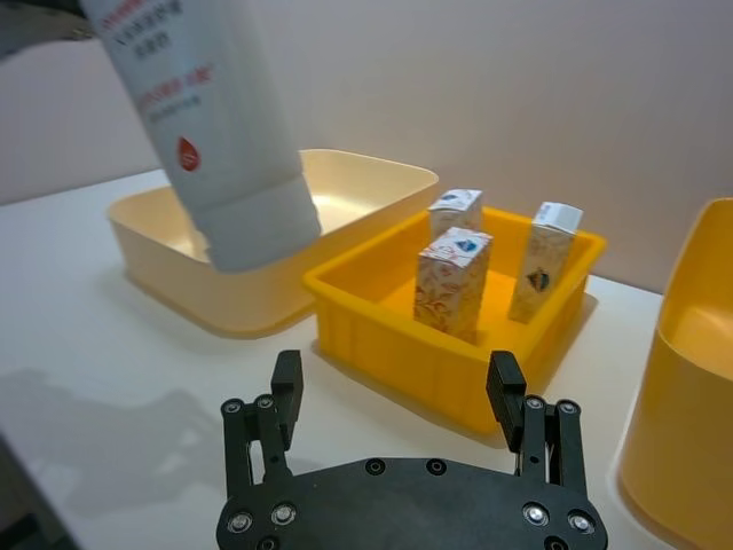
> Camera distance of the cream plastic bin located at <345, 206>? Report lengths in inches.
Around 27.0 in.
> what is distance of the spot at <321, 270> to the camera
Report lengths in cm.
Around 36.8 cm.
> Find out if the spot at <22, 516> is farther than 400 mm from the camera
Yep.
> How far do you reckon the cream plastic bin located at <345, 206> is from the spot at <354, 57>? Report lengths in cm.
Around 20.7 cm.
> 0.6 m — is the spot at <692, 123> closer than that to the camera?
Yep.
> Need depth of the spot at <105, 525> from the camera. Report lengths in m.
Around 0.261 m.
